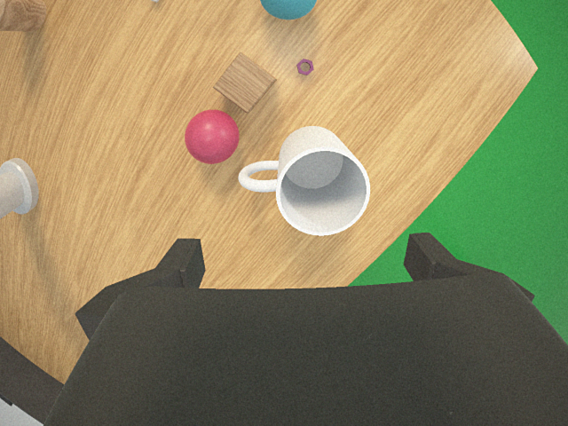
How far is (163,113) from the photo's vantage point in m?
0.30

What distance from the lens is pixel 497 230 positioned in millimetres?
1374

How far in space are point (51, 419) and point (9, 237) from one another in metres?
0.60

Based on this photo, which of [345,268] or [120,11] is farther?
[345,268]

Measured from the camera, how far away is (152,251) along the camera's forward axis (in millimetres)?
384

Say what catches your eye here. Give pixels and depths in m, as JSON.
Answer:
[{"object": "mug", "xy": [314, 182], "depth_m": 0.336}, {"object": "block", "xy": [244, 82], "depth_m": 0.254}, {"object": "nut", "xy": [305, 61], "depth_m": 0.275}, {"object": "cylinder", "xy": [19, 20], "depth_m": 0.199}, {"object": "ball", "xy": [211, 137], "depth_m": 0.263}]

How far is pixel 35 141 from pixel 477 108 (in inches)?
23.61

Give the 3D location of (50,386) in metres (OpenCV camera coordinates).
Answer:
(-0.685, 0.509, 0.564)

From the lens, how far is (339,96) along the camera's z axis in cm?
29.8

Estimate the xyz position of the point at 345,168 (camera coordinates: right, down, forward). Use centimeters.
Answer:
(6.6, -4.8, 31.0)

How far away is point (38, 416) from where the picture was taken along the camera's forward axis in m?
0.47

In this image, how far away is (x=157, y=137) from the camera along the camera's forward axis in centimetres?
31.7

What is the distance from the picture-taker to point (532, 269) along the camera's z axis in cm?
150.7

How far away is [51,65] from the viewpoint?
26.8 centimetres

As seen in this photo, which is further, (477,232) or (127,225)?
(477,232)

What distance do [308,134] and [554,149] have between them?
1784 millimetres

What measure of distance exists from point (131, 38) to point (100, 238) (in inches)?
10.99

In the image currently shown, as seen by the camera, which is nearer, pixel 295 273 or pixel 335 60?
pixel 335 60
